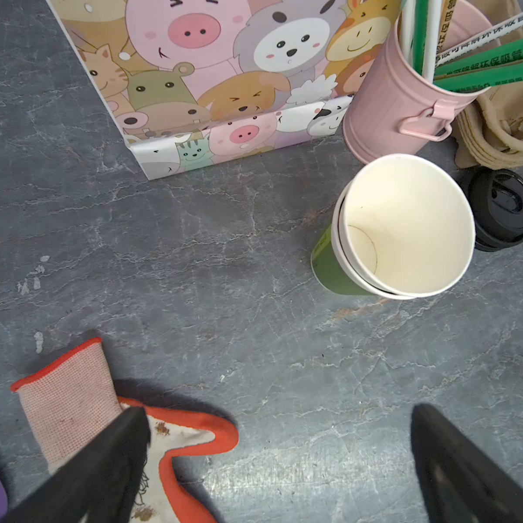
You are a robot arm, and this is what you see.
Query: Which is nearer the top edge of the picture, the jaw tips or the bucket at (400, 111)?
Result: The bucket at (400, 111).
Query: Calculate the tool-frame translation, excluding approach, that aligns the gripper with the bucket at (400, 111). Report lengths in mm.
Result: 112 millimeters to the right / 79 millimeters up.
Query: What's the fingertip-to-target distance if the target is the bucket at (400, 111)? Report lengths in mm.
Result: 260 millimeters.
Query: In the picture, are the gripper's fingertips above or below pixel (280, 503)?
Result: Above.
